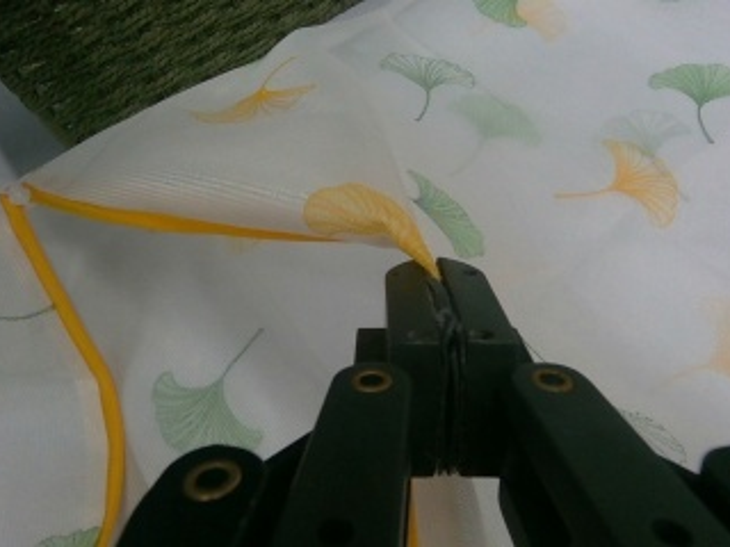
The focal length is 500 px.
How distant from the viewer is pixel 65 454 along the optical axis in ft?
0.696

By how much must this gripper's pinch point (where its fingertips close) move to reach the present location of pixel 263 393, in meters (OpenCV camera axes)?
(-0.058, 0.045, 0.103)

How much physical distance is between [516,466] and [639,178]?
226 millimetres

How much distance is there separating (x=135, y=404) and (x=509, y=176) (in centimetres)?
20.8

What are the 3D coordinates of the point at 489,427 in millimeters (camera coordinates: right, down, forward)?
(20, 25, 80)

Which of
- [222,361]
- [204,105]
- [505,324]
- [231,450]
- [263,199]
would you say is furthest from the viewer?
[204,105]

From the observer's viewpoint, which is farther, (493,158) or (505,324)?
(493,158)

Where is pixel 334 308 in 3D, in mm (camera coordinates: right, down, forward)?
(-14, 16, 230)

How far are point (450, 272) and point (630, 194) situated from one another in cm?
17.4

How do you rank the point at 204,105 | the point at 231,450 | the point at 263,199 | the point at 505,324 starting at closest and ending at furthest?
the point at 231,450
the point at 505,324
the point at 263,199
the point at 204,105

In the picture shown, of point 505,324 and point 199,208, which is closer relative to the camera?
point 505,324

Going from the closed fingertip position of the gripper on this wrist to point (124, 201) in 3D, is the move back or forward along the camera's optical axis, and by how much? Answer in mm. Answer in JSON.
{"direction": "forward", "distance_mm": 67}

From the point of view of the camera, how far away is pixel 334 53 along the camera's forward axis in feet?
1.001

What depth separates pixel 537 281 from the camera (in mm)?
228

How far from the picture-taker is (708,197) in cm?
24.0

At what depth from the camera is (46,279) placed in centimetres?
24.9

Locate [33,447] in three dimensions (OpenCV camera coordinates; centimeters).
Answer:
(-14.0, 7.4, 21.5)

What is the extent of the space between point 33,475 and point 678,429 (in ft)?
0.866

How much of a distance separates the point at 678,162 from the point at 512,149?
0.284 feet

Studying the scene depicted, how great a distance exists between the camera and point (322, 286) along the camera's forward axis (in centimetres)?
23.6

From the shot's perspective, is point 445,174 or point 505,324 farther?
point 445,174

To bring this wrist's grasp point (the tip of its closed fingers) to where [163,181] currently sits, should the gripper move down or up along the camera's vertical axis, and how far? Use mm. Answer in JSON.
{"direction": "up", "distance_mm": 38}

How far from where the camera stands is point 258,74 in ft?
0.971

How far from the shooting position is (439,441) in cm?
8.2

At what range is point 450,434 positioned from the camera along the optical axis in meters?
0.083

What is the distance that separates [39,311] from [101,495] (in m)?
0.096

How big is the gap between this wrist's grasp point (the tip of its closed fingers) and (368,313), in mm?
117
